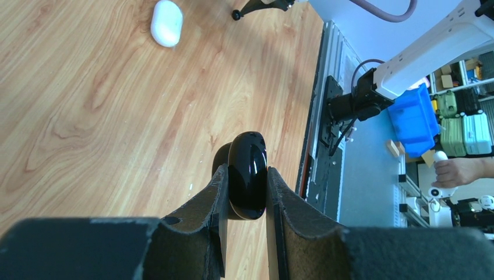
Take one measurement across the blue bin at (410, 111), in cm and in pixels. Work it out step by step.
Actual size ≈ 15.6 cm
Endpoints: (394, 129), (434, 116)
Size in the image = √((434 − 394)² + (129 − 116)²) = 42 px
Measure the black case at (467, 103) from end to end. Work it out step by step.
Actual size ≈ 38.1 cm
Endpoints: (465, 88), (470, 115)
Size in the image = √((470 − 465)² + (115 − 88)²) = 27 px
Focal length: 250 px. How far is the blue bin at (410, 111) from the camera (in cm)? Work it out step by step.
Distance = focal length × actual size ÷ size in the image = 250 × 15.6 ÷ 42 = 92.9 cm
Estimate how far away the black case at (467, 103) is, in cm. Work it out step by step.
Distance = focal length × actual size ÷ size in the image = 250 × 38.1 ÷ 27 = 352.8 cm
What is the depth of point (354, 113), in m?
0.572
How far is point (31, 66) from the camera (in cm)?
24.5
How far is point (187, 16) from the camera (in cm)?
38.8
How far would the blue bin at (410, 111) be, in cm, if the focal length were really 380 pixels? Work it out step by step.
Distance = focal length × actual size ÷ size in the image = 380 × 15.6 ÷ 42 = 141.1 cm
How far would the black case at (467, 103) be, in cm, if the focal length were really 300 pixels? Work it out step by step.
Distance = focal length × actual size ÷ size in the image = 300 × 38.1 ÷ 27 = 423.3 cm
